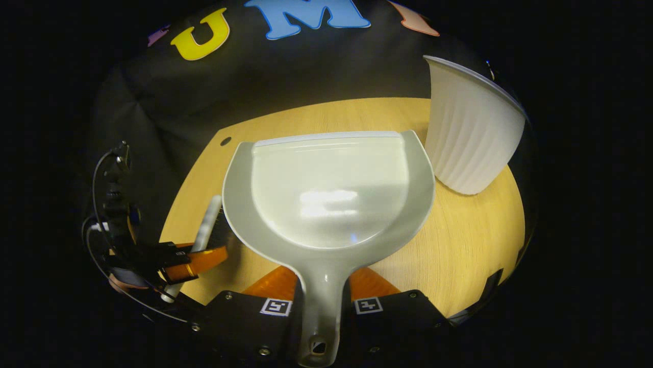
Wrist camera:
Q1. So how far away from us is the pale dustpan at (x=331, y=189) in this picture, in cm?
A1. 16.4 cm

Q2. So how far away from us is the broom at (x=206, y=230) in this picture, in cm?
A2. 19.0 cm

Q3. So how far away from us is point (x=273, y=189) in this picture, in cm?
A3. 17.0 cm

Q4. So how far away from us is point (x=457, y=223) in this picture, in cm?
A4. 18.3 cm

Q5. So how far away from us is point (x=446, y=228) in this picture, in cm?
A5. 18.5 cm

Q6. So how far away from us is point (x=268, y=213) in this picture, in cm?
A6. 16.4 cm

